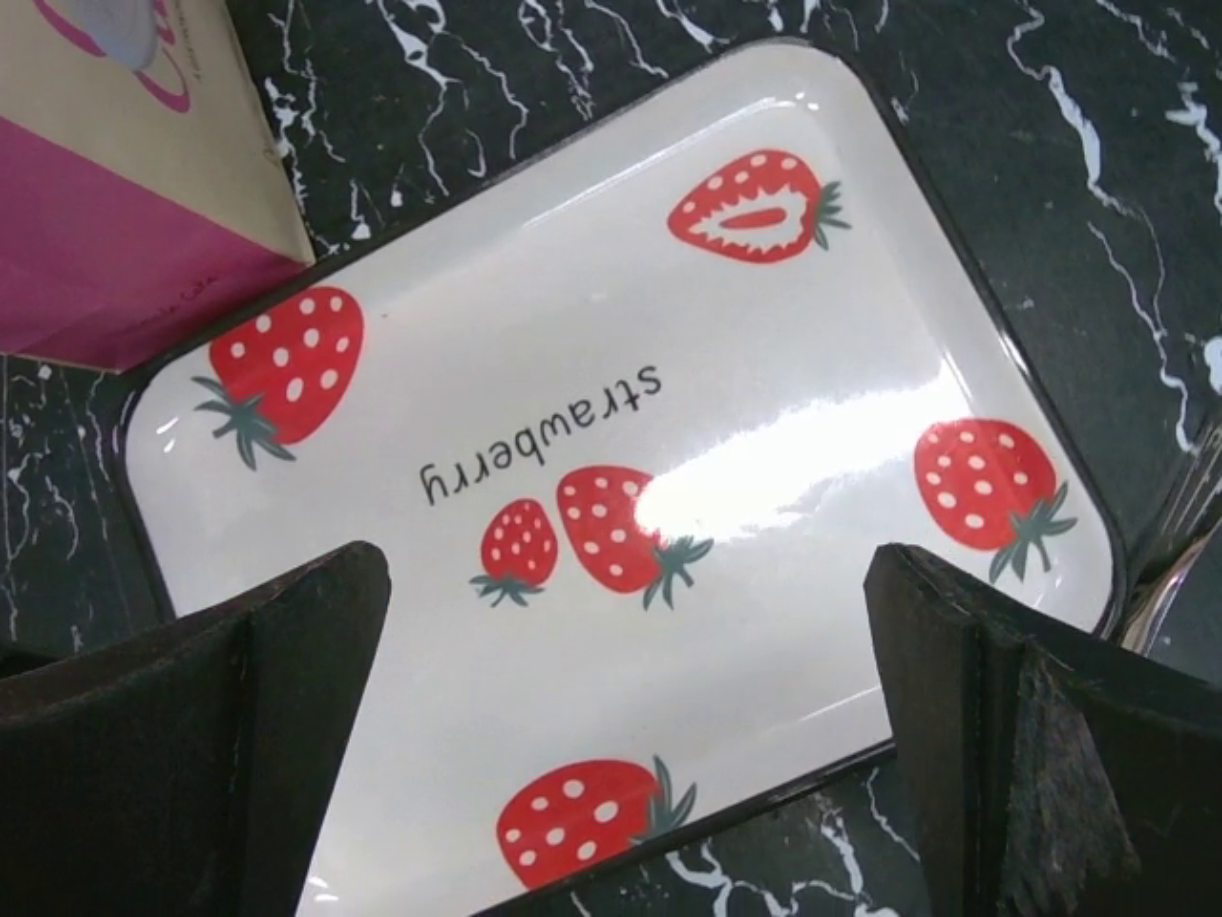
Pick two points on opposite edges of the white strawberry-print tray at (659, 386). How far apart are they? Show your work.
Real size ≈ 26.4 cm
Edges: (439, 216), (748, 800)
Size in the image = √((748 - 439)² + (800 - 216)²) = 661 px
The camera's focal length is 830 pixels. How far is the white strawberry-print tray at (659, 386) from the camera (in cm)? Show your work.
Distance = focal length · real size / size in the image = 830 · 26.4 / 661 = 33.1 cm
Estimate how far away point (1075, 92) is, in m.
0.311
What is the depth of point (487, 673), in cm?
32.8
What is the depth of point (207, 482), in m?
0.358
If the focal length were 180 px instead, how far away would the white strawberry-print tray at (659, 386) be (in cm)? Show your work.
Distance = focal length · real size / size in the image = 180 · 26.4 / 661 = 7.2 cm
